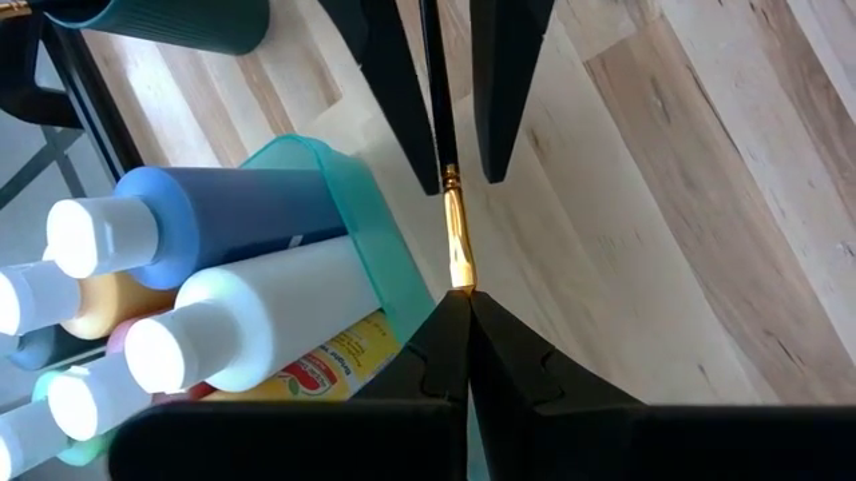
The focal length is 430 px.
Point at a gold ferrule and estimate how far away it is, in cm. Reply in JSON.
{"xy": [462, 259], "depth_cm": 10.4}
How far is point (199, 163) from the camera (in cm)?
33.4
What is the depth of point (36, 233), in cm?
174.5
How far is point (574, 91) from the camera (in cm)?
23.7
